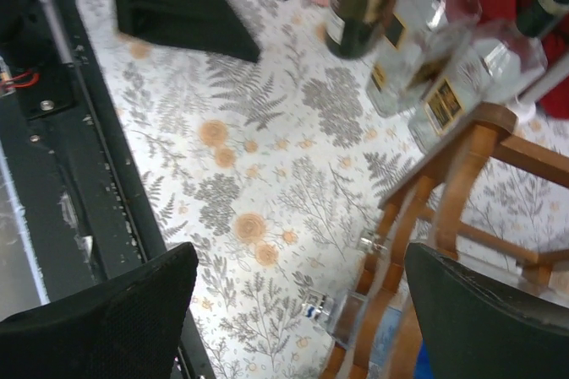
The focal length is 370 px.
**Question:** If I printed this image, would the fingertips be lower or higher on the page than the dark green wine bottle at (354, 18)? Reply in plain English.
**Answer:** The fingertips are lower in the image.

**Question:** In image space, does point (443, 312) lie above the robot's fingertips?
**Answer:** No.

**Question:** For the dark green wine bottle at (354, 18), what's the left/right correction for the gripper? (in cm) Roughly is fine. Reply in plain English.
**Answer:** Probably 6 centimetres right.

